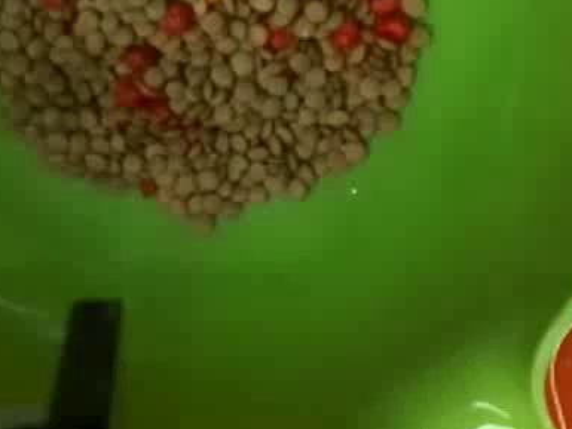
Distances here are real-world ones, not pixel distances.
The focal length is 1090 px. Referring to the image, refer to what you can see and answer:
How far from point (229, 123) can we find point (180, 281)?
0.142 ft

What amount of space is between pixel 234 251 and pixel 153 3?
66 millimetres

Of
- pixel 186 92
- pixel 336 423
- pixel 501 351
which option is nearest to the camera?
pixel 501 351

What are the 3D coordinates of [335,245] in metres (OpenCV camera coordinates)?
(0.012, 0.008, 0.274)

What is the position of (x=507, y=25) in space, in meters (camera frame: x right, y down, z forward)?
(0.048, -0.041, 0.243)

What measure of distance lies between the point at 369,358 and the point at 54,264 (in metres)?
0.085

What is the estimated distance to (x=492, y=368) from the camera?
214mm

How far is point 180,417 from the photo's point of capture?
0.819ft

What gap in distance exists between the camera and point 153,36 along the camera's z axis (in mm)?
266

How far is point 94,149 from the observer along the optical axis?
0.910 ft

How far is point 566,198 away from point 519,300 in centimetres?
2.2

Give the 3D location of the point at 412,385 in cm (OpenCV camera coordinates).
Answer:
(2.7, 3.6, 23.1)

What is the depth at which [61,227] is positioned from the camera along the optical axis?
0.280 metres

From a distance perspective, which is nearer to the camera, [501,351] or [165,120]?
[501,351]

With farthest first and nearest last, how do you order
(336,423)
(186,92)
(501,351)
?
(186,92), (336,423), (501,351)

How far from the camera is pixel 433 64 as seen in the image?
26.2 cm

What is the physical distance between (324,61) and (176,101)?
3.8 cm

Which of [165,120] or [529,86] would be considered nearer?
[529,86]

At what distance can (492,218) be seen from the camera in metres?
0.238

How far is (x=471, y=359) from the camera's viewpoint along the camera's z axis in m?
0.220

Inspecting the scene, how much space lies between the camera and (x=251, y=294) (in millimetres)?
279

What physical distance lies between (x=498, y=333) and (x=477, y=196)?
40 mm

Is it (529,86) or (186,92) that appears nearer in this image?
(529,86)
